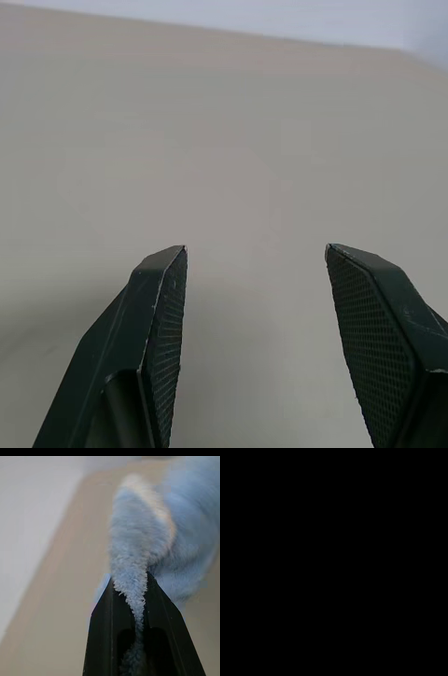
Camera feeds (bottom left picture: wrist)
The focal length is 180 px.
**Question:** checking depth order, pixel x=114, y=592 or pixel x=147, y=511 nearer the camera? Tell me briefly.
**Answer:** Pixel x=114, y=592, by the look of it.

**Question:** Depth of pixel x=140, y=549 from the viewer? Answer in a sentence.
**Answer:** It's about 7.6 cm away.

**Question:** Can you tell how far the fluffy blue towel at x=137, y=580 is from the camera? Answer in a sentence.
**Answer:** That's 6.9 cm.

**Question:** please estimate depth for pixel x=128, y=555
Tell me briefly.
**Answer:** Estimated at 7.3 cm.

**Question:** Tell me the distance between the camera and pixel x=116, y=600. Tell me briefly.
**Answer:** Maybe 6.5 cm.

